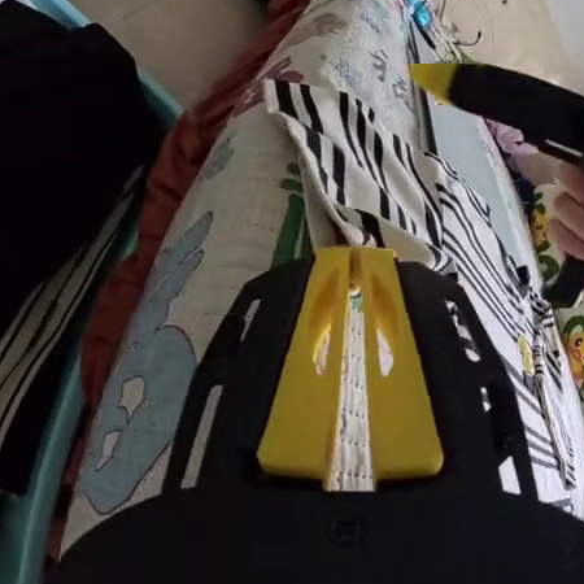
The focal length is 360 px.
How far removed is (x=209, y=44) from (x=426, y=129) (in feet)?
2.91

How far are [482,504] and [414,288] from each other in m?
0.06

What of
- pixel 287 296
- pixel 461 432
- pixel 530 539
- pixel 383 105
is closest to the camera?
pixel 530 539

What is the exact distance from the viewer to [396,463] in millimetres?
63

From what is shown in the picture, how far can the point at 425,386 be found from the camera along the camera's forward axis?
7.5cm

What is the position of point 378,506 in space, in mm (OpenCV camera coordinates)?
(12, 35, 52)

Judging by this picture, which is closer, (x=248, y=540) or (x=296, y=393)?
(x=248, y=540)

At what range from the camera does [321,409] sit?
0.07 m

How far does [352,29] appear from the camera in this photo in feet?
1.66

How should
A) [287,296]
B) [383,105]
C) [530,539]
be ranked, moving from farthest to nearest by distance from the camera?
[383,105] > [287,296] > [530,539]

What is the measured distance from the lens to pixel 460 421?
0.07 metres

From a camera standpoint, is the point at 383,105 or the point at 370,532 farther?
the point at 383,105

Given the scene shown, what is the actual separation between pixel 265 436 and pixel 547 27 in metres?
2.48

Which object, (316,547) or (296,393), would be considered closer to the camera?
(316,547)

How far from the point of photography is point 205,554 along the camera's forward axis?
0.05 meters

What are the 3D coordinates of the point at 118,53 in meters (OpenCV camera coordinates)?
(-0.203, -0.249, 0.326)

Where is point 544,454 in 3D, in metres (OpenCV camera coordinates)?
(0.311, 0.224, 0.373)

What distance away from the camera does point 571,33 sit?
134.5cm

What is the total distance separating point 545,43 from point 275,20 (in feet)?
5.50

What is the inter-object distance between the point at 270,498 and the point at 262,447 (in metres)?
0.01

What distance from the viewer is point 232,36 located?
1089mm

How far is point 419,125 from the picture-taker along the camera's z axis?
50.1 cm
